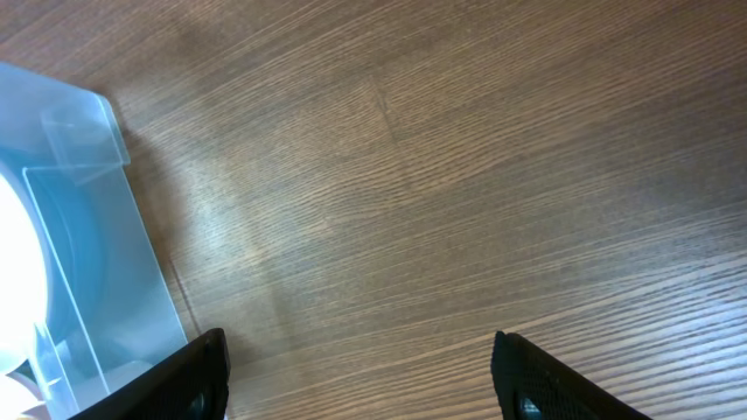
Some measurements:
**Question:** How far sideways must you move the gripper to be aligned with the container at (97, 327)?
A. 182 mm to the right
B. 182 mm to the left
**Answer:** B. 182 mm to the left

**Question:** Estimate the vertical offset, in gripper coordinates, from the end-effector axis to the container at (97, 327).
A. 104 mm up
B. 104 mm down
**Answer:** B. 104 mm down

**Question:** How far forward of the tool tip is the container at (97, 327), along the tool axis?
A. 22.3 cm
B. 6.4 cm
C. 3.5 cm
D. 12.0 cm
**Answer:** D. 12.0 cm

